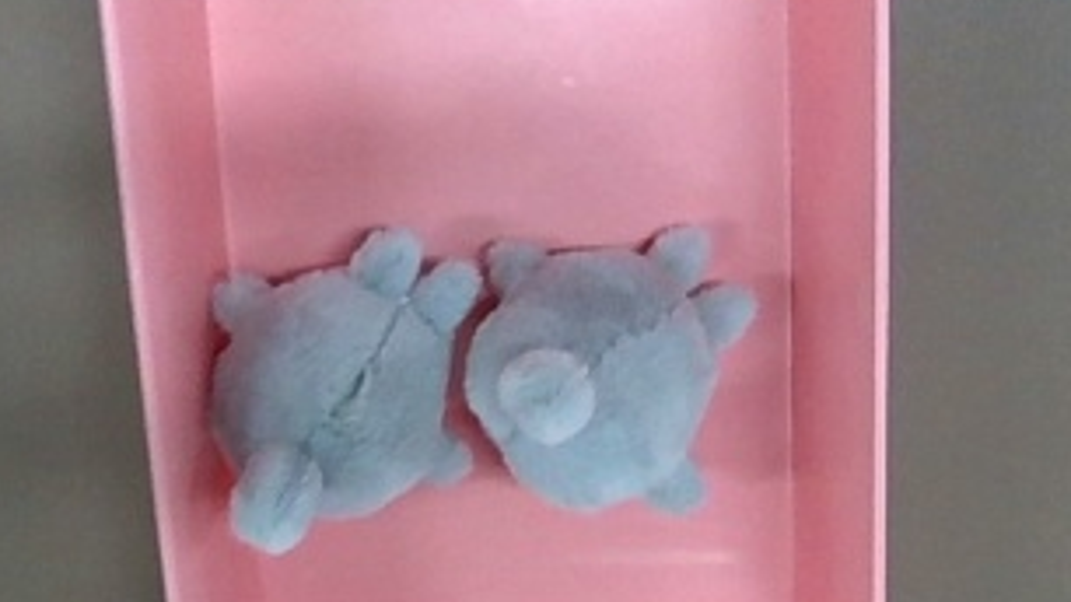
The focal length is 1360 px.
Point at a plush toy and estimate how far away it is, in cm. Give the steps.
Position in the image: (334, 358)
Edge pixels: (215, 426), (450, 355)
Size in pixels = sqrt((450 - 215)**2 + (426 - 355)**2) = 245 px
Physical size ~ 8.8 cm
Depth = focal length * physical size / size in pixels = 1360 * 8.8 / 245 = 48.8 cm
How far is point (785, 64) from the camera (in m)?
0.517
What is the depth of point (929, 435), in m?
0.550
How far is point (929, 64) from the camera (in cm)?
51.7
